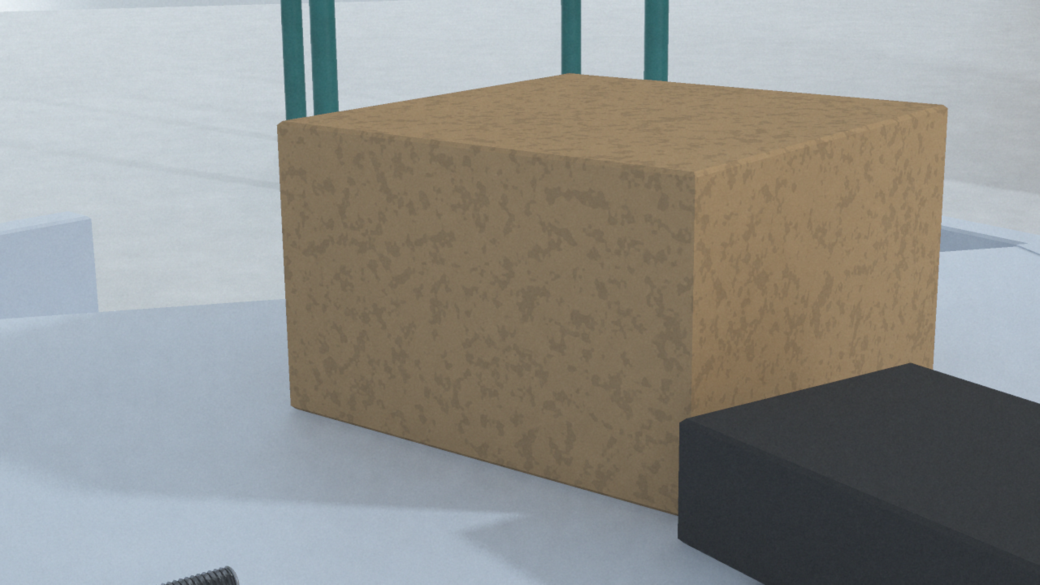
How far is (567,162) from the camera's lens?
28.3 centimetres

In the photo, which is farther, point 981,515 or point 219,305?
point 219,305

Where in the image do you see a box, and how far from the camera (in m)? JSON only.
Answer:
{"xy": [602, 264], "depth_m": 0.282}

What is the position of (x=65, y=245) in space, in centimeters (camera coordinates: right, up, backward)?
(-15.3, 1.6, -53.8)

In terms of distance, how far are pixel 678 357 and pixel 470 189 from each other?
0.173ft

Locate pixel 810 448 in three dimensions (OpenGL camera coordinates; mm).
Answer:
(46, -25, -252)

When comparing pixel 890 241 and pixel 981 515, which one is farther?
pixel 890 241

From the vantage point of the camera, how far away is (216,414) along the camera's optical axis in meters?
0.341

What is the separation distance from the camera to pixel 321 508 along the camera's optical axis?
0.950 feet

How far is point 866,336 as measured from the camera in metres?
0.327

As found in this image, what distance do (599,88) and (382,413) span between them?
0.098 m

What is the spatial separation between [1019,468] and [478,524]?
0.093m

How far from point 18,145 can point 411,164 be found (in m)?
1.955

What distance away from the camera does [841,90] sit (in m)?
2.587

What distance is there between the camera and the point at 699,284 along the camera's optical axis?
0.273 metres

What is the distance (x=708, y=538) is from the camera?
0.872 feet

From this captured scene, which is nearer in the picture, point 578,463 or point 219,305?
point 578,463

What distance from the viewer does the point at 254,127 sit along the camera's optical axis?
2273 millimetres
